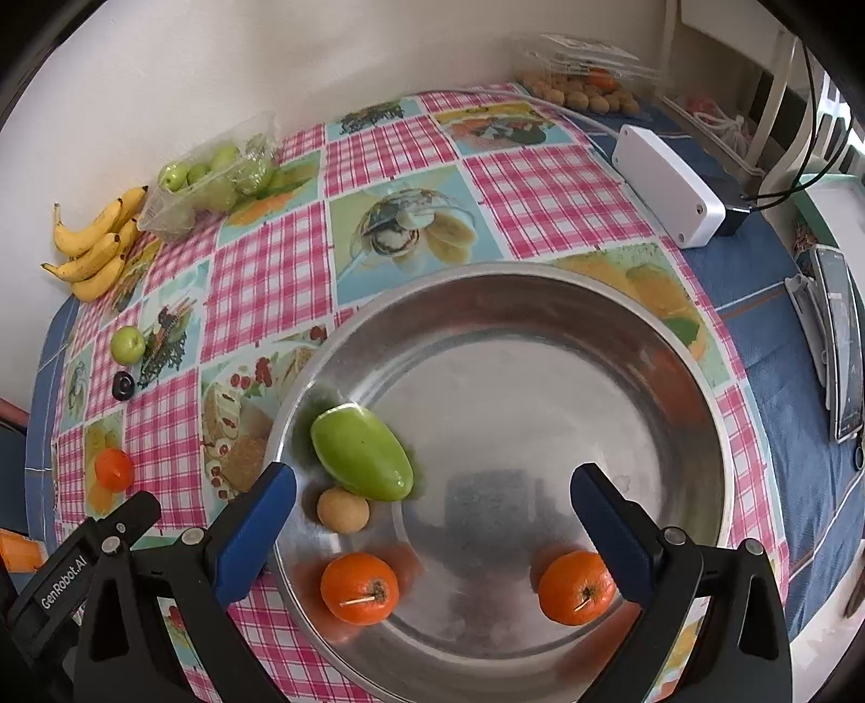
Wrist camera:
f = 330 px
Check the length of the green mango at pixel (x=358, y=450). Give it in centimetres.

5 cm

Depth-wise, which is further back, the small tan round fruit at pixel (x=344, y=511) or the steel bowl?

the steel bowl

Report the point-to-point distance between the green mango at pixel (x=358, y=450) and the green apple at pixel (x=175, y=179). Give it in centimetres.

42 cm

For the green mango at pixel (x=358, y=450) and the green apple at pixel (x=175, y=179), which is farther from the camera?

the green apple

